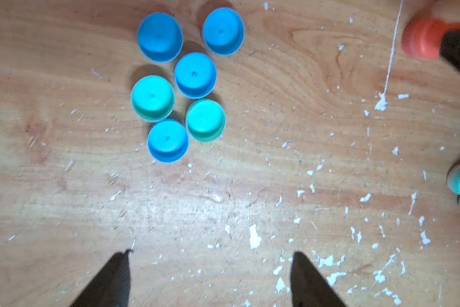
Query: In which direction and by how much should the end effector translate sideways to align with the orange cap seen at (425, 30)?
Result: Right by 15.5 cm.
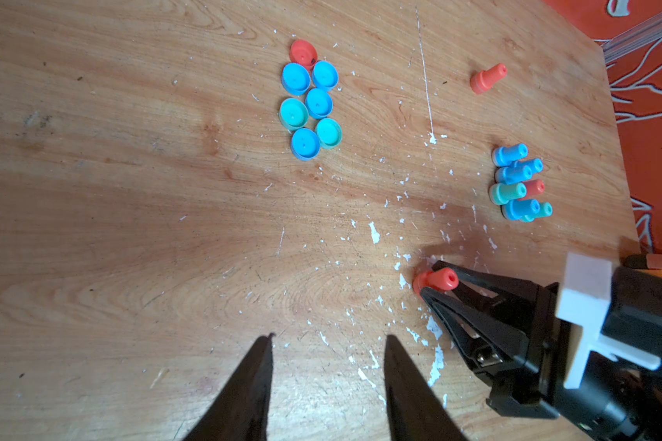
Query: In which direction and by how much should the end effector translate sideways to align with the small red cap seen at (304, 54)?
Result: Left by 2.0 cm.
